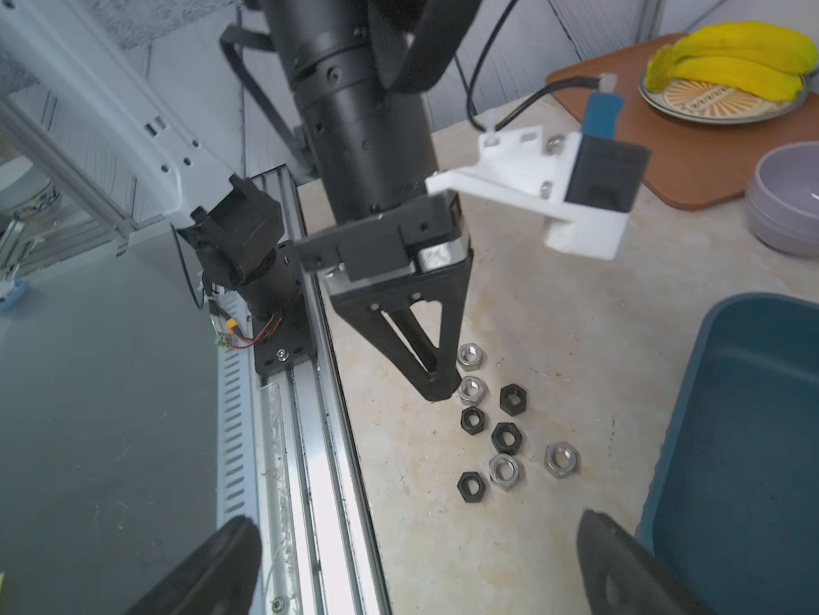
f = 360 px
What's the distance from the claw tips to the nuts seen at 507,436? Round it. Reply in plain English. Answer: The distance from the fingertips to the nuts seen at 507,436 is 24 centimetres.
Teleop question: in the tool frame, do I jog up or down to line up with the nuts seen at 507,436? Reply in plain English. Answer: In the gripper frame, the vertical direction toward the nuts seen at 507,436 is down.
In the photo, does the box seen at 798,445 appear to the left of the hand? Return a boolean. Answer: False
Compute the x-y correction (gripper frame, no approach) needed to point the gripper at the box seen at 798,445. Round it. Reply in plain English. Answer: The in-plane displacement from the gripper axis to the box seen at 798,445 amounts to 28 centimetres to the right and 11 centimetres down.
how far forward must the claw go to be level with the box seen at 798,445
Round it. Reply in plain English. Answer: Along where the gripper points, the separation between its tips and the box seen at 798,445 is 14 centimetres.
